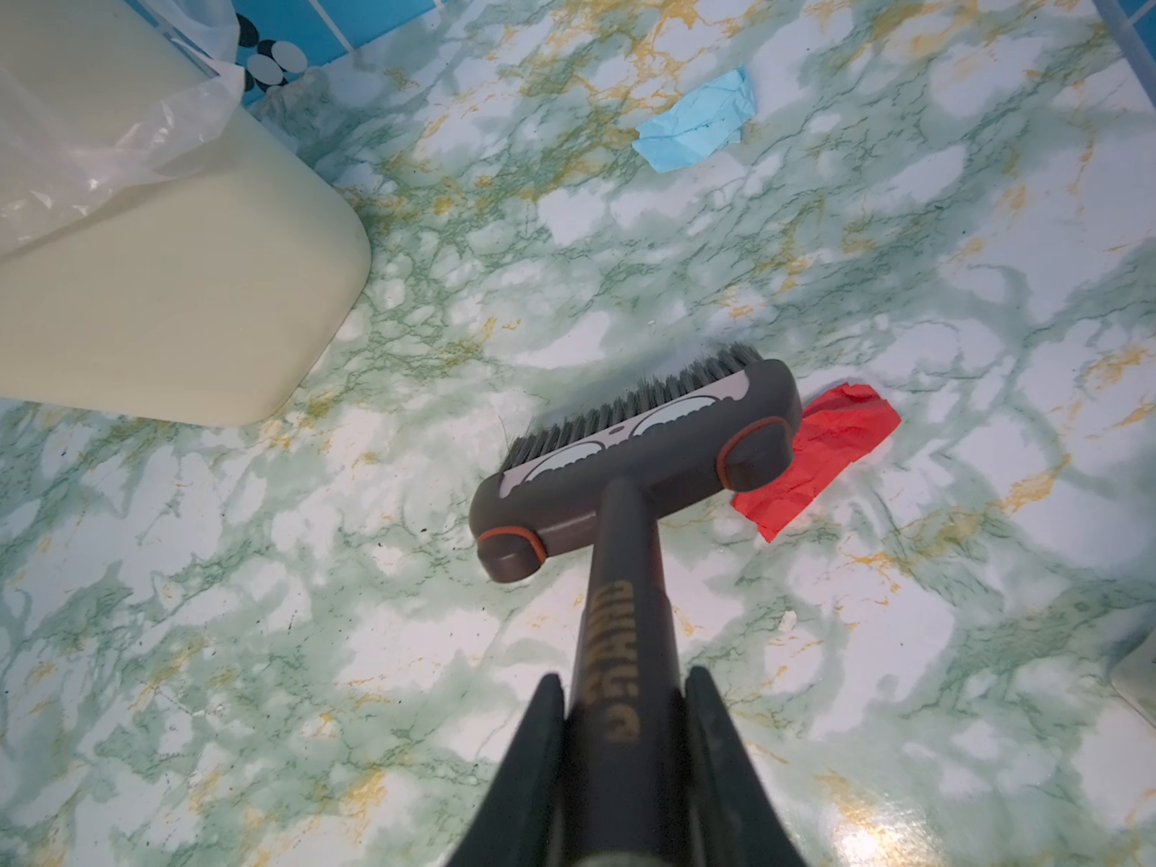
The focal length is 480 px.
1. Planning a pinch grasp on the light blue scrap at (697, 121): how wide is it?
0.037 m.
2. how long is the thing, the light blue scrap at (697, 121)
0.073 m.
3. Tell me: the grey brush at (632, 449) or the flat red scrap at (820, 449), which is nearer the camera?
The grey brush.
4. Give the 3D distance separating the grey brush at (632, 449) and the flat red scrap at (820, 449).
0.121 m.
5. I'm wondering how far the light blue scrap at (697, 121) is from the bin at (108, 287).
0.317 m.
